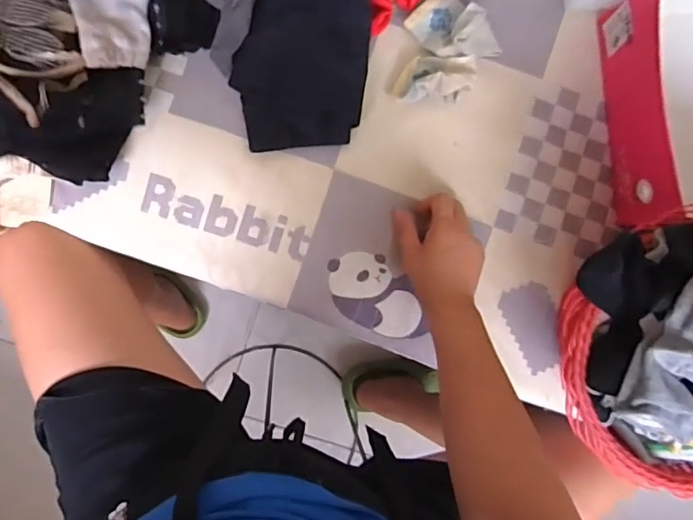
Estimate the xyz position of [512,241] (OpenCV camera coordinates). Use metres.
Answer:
(0.184, -0.021, 0.602)

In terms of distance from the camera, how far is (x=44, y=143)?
1.605ft

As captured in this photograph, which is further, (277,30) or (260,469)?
(277,30)

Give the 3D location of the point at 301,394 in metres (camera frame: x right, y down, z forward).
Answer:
(-0.090, 0.260, 1.021)

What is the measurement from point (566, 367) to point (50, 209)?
0.562 meters

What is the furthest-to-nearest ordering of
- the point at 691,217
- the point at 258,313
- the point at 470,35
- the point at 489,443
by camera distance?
the point at 258,313 > the point at 470,35 > the point at 691,217 > the point at 489,443

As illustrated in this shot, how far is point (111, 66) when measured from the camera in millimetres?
481

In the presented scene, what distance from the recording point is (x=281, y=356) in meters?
1.017

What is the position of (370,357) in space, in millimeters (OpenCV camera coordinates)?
(42, 188, 1029)

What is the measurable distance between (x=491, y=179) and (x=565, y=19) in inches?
7.84

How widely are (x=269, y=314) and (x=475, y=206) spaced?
542 millimetres

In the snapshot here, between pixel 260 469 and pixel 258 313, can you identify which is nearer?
pixel 260 469

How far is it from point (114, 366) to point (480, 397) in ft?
1.205

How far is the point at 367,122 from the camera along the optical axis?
22.62 inches

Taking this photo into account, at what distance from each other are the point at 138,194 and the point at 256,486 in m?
0.325

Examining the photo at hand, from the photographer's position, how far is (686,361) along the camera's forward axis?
47.8 cm

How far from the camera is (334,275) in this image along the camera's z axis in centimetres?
58.7

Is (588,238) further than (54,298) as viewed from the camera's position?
Yes

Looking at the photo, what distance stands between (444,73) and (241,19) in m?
0.221

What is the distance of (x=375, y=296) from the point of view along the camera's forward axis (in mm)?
590

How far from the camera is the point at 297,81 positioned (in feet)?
1.712

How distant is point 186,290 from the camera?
3.118 ft

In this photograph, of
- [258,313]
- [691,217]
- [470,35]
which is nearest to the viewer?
[691,217]
